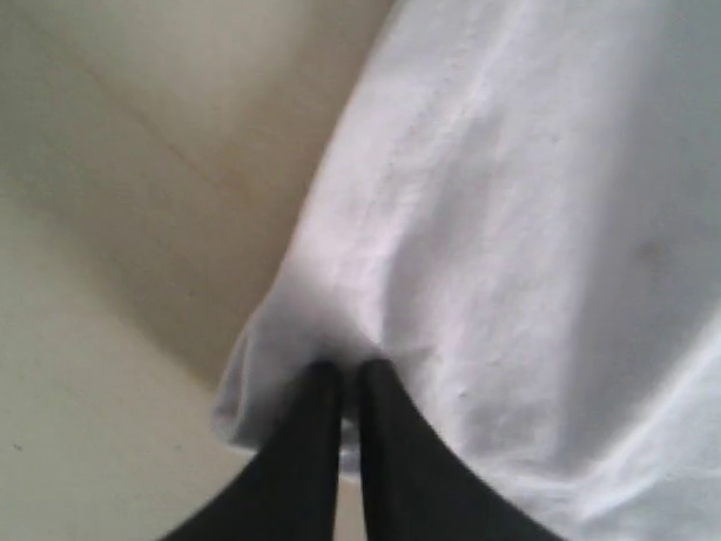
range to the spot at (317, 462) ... 3 inches
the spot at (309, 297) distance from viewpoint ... 4 inches
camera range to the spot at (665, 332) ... 4 inches
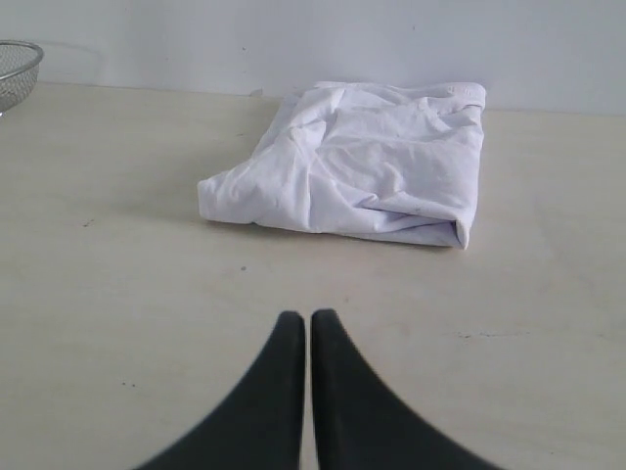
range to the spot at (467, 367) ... 12 inches
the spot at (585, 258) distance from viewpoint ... 16 inches
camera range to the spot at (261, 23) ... 25 inches
